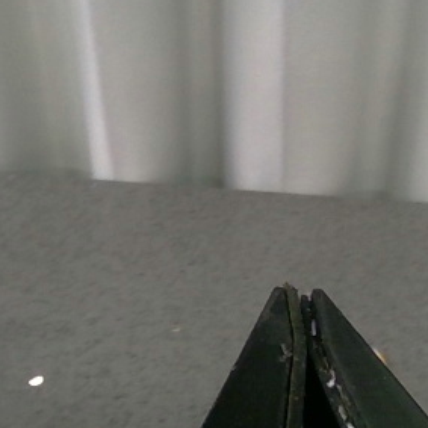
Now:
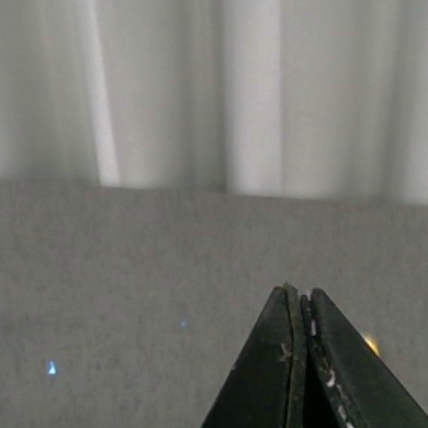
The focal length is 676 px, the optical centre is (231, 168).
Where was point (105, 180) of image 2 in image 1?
[97, 173]
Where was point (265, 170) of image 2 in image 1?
[265, 164]
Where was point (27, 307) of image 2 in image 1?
[13, 310]
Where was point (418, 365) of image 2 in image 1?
[426, 376]
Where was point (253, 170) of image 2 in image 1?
[252, 164]
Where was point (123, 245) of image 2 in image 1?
[115, 244]
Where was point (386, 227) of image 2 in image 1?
[391, 227]
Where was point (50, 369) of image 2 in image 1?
[36, 379]
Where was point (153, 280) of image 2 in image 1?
[146, 282]
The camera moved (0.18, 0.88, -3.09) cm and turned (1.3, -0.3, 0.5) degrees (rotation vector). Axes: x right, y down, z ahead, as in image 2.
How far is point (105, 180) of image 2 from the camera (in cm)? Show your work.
In image 1: (97, 173)
Lens distortion: small
With the camera's turn undone = (97, 173) rotated by (-1.3, 0.3, -0.5) degrees = (101, 189)
Disparity in y = 189 - 180 = 9 px, too small to triangulate
Depth ≈ 71.1 cm
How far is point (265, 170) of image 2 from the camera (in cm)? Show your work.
In image 1: (265, 164)
Lens distortion: small
With the camera's turn undone = (265, 164) rotated by (-1.3, 0.3, -0.5) degrees = (269, 179)
Disparity in y = 179 - 170 = 9 px, too small to triangulate
Depth ≈ 67.0 cm
